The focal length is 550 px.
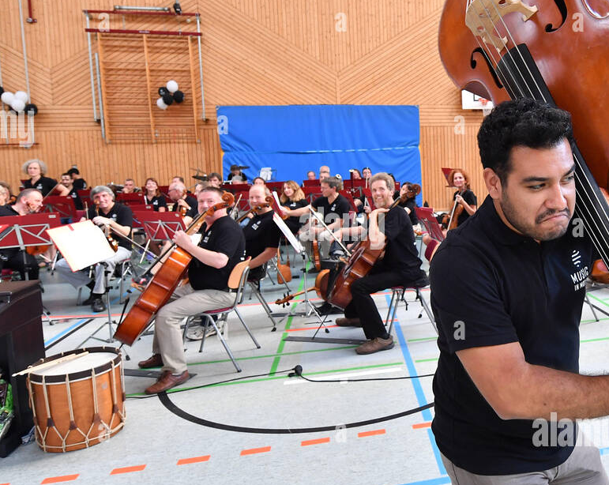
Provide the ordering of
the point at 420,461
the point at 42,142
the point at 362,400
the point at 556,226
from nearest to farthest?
the point at 556,226
the point at 420,461
the point at 362,400
the point at 42,142

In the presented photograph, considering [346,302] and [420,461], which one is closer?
[420,461]

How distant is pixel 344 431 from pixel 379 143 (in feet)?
41.7

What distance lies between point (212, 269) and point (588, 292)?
16.2 feet

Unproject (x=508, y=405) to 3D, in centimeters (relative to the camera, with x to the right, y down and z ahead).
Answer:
(44, 35, 113)

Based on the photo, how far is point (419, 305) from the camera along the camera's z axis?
6.79 meters

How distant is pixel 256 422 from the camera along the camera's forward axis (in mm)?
3718

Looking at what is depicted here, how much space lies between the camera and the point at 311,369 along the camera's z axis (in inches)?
186

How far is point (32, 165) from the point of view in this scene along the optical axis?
10.0 meters

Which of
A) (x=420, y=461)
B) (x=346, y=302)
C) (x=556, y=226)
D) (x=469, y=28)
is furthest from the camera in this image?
(x=346, y=302)

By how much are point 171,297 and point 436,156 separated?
494 inches

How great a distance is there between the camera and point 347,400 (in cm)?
399

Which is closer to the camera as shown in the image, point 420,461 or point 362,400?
point 420,461

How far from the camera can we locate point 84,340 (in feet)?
18.9

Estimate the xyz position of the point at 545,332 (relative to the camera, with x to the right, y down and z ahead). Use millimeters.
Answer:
(616, 231, 1346)

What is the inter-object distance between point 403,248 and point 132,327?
2577mm

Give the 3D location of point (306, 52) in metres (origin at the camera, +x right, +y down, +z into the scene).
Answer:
(0.08, -5.14, 15.12)

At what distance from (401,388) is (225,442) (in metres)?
1.45

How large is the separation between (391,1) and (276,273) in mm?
10368

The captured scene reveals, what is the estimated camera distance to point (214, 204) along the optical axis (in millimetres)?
4859

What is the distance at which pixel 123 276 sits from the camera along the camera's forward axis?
7.82m

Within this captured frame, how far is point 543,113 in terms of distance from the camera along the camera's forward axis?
1.08 m

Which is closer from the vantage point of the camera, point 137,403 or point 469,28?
point 469,28
